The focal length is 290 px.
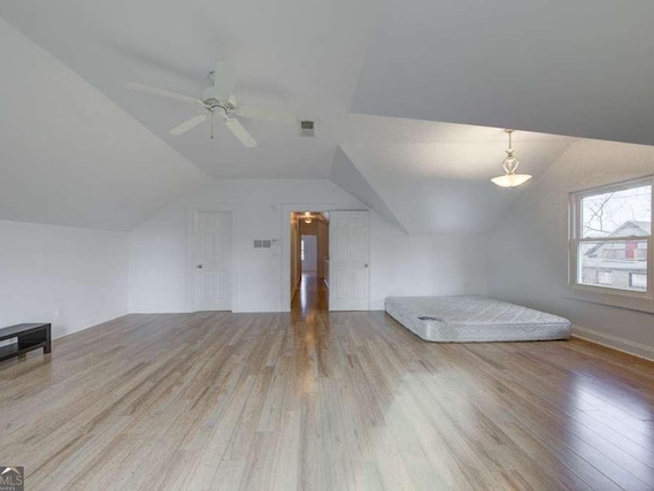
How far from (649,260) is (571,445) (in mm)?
2654

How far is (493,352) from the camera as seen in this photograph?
3466mm

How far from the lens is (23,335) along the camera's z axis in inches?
120

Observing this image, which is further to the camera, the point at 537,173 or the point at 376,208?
the point at 376,208

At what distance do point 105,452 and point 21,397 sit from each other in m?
1.31

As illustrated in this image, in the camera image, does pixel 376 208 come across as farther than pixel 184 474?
Yes

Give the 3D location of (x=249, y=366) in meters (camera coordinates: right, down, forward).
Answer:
(-0.80, 1.25, 3.00)

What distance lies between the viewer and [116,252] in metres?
5.11

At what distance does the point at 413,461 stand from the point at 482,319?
279 centimetres

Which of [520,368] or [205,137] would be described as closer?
[520,368]

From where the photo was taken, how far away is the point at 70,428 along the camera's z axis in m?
1.92

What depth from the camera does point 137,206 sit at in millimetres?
4742

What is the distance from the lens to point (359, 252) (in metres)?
5.80

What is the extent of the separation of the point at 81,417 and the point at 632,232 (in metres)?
5.66

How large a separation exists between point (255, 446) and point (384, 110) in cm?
238

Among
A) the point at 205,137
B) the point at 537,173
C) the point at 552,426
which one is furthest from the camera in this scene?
the point at 537,173

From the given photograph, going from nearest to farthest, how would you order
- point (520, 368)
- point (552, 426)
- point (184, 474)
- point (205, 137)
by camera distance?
point (184, 474) → point (552, 426) → point (520, 368) → point (205, 137)

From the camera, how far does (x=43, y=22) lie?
1.78 m

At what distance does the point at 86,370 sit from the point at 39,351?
118 centimetres

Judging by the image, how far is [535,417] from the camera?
2118 millimetres

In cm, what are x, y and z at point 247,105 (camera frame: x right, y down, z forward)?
(-74, -131, 270)

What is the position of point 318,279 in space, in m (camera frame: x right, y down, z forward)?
(-0.32, 1.28, 10.84)

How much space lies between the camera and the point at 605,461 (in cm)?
171
